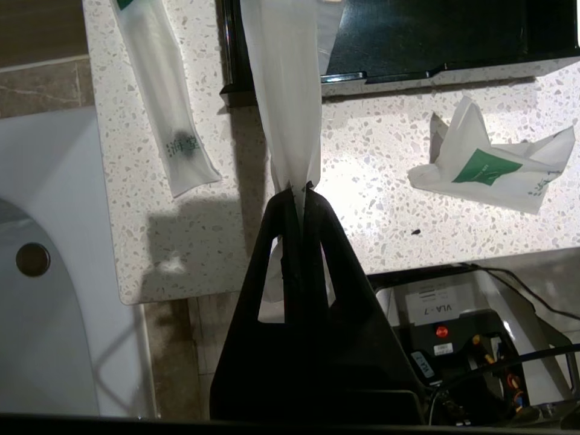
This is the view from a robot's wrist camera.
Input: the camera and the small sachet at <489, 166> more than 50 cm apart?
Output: no
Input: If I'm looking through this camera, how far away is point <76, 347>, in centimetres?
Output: It's 85.8 cm away.
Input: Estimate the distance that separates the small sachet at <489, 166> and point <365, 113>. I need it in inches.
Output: Roughly 3.4 in in a straight line.
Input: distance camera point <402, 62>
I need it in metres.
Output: The camera is 0.270 m from point <402, 62>.
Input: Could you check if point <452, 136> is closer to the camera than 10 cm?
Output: no
